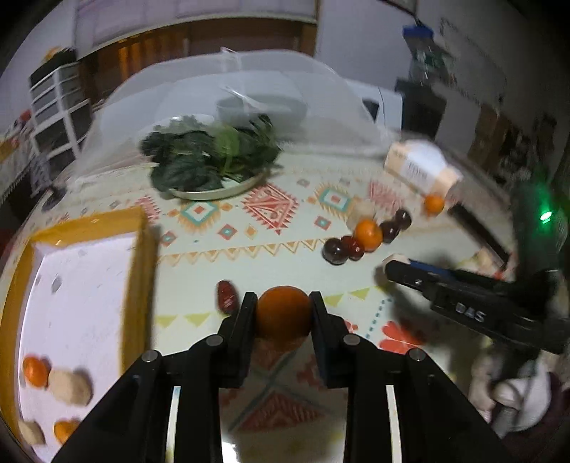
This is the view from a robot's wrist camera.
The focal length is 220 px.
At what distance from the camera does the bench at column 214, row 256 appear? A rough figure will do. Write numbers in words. twenty-two centimetres
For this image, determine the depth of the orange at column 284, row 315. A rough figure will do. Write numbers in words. ten centimetres
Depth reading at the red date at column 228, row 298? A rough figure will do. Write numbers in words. seventeen centimetres
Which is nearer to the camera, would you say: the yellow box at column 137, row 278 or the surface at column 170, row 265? the yellow box at column 137, row 278
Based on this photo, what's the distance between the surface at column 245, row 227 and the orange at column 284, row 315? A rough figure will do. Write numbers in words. sixteen centimetres
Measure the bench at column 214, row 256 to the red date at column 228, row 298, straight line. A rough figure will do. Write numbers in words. six centimetres
